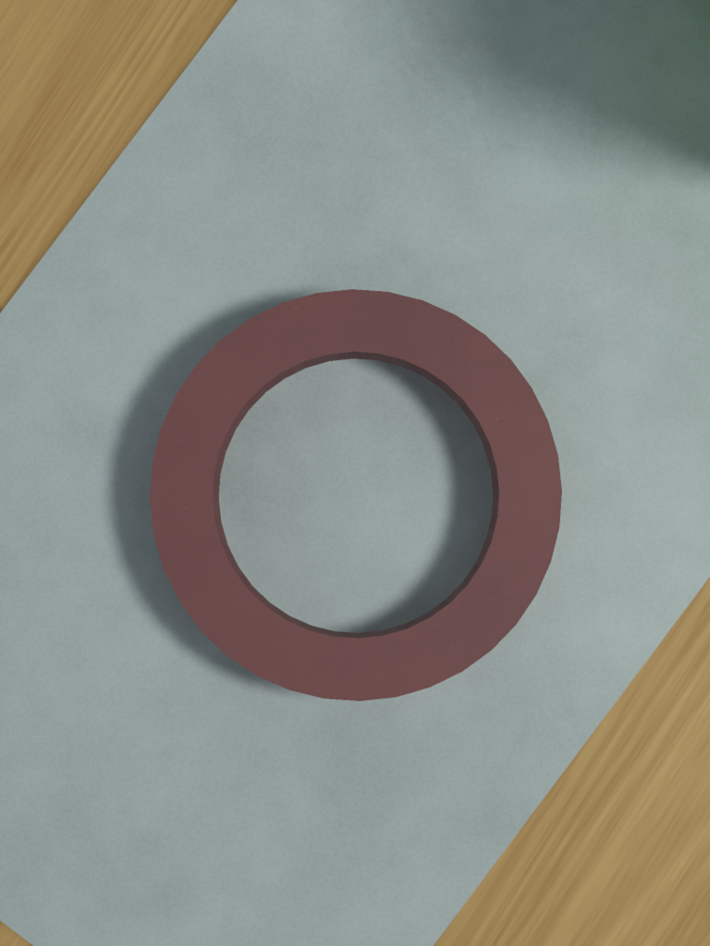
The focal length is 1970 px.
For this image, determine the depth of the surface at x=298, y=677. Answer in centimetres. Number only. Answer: 52.1
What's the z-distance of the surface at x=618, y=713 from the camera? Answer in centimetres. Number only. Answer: 54.6
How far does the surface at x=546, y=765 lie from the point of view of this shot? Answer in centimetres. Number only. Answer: 54.4
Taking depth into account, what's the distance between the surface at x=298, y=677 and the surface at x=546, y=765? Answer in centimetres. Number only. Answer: 7.7
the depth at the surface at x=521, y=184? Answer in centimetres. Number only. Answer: 54.8
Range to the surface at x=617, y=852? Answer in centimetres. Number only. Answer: 54.5
